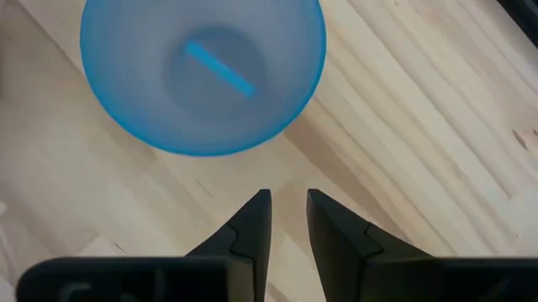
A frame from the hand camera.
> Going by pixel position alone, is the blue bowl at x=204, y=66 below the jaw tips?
No.
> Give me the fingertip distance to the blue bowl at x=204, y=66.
My estimate: 19.2 centimetres.
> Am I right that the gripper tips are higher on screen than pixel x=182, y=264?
Yes.
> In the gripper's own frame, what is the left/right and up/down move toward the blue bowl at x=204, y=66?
Go 7.0 centimetres left and 4.2 centimetres up.
